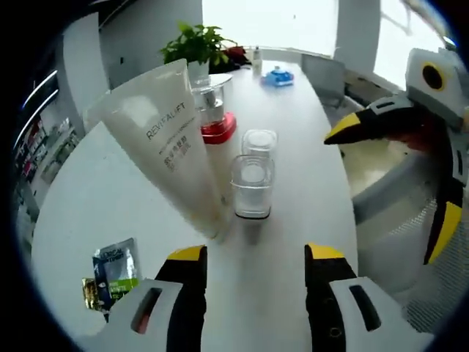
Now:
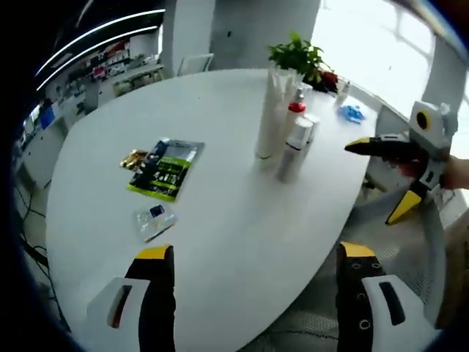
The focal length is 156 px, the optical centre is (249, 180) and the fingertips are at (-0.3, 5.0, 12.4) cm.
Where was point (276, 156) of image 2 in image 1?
[226, 209]
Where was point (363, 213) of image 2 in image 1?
[366, 209]
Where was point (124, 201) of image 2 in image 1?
out of view
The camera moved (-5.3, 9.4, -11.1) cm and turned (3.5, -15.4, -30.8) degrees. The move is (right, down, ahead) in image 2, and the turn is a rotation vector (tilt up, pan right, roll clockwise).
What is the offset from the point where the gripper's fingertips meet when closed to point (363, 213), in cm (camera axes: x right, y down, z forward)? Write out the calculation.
Same point in image 1: (366, 209)
Lens distortion: too large to triangulate
Estimated depth ≈ 24.1 cm
Right of the camera ≈ 22.4 cm
Down from the camera ≈ 6.3 cm
From the fingertips = (right, down, depth) - fingertips = (22.4, 6.3, 24.1) - (-0.3, 5.0, 12.4) = (22.7, 1.3, 11.7) cm
Would the fingertips close on that exact spot? no
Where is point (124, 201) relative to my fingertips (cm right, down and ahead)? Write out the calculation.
Same point in image 1: out of view, so can't triangulate
Estimated depth ≈ 21.3 cm
Right of the camera ≈ -22.7 cm
Down from the camera ≈ 3.7 cm
From the fingertips = (right, down, depth) - fingertips = (-22.7, 3.7, 21.3) - (-0.3, 5.0, 12.4) = (-22.4, -1.3, 8.9) cm
Would the fingertips close on that exact spot? no
